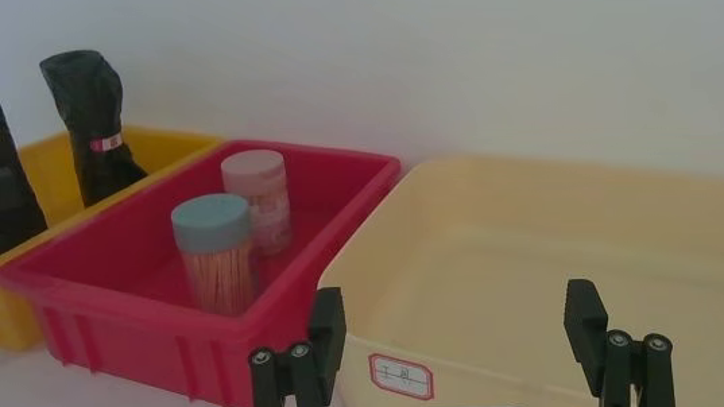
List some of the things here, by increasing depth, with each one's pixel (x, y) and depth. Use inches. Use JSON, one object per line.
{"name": "black plastic wrapped object", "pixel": [22, 218], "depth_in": 14.8}
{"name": "jar with pink lid", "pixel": [259, 177], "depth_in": 16.3}
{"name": "black plastic wrapped object", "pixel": [86, 90], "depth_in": 16.5}
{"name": "yellow plastic bin", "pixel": [49, 165], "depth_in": 20.0}

